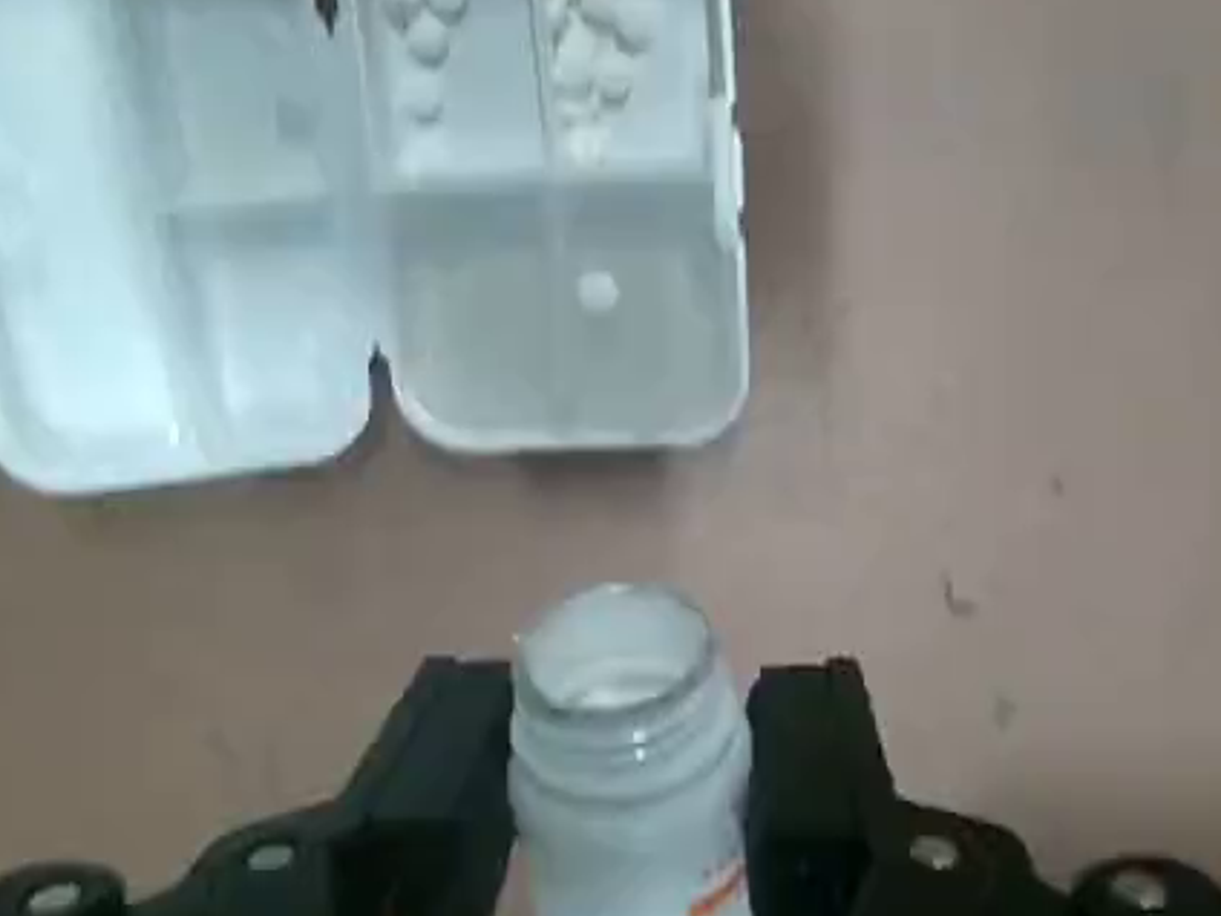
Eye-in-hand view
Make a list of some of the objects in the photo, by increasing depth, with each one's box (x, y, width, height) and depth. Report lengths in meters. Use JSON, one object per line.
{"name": "white pill", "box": [403, 12, 46, 54], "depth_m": 0.216}
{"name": "white pill", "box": [593, 43, 43, 64], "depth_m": 0.216}
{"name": "white pill", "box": [550, 20, 46, 75], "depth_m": 0.216}
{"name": "white pill", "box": [556, 95, 43, 38], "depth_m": 0.218}
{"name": "white pill", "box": [564, 124, 44, 40], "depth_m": 0.218}
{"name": "white pill", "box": [395, 69, 48, 55], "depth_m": 0.219}
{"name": "white pill", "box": [576, 271, 43, 43], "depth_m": 0.222}

